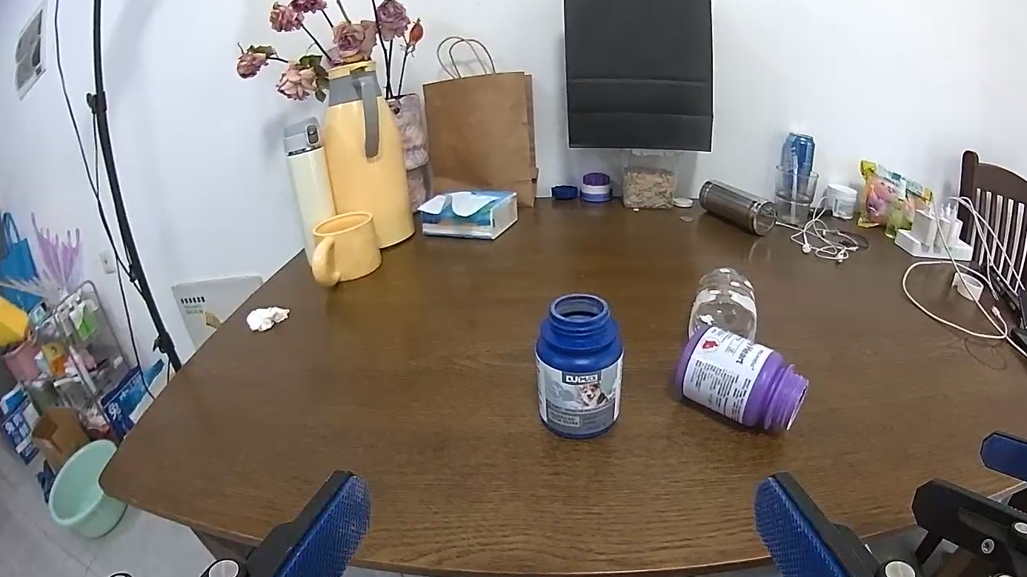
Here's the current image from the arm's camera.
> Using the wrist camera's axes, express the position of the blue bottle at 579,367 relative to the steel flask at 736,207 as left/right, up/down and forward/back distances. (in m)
left by 0.291 metres; down by 0.250 metres; back by 0.415 metres
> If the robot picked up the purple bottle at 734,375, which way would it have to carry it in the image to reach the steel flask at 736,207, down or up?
up
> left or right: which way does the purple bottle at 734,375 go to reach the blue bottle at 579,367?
left
